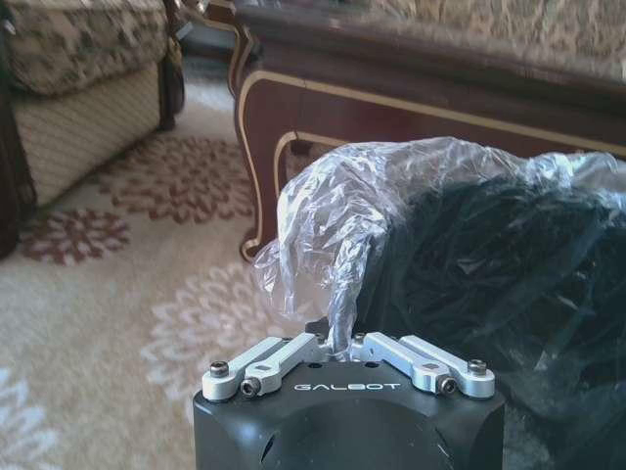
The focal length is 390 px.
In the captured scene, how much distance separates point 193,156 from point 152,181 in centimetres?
21.9

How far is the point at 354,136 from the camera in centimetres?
68.6

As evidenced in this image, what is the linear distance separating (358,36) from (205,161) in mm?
786

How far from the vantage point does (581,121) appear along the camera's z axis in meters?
0.632

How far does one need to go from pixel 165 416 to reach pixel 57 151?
0.626 metres

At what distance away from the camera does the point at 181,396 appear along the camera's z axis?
58.0cm

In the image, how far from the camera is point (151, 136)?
131.3cm

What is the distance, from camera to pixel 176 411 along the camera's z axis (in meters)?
0.557

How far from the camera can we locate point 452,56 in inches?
22.73

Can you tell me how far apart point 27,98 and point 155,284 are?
421mm

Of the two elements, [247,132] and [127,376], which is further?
[247,132]

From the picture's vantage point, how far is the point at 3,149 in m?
0.668

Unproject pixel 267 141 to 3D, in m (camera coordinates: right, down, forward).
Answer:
(-0.088, -0.181, 0.711)

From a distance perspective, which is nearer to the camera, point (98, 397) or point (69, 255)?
point (98, 397)

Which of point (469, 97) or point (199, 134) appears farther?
point (199, 134)

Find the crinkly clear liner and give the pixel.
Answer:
[336, 220]

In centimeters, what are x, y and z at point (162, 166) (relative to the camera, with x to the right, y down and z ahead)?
(-45.9, -21.9, 115.6)

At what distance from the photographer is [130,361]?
2.003 feet
